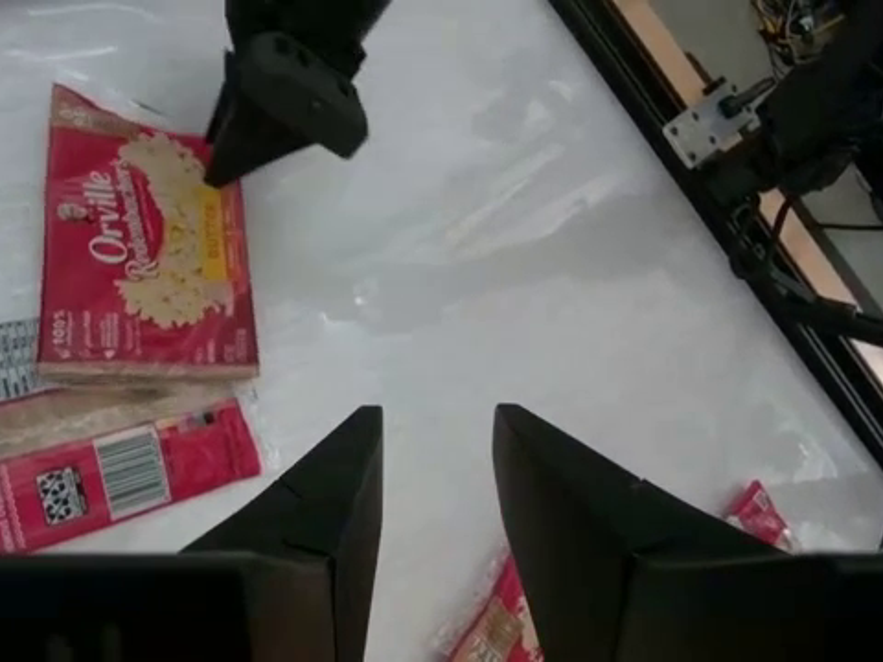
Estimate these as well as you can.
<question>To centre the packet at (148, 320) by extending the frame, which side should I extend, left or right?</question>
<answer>left</answer>
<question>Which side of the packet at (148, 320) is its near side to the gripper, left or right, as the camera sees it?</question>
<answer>right</answer>
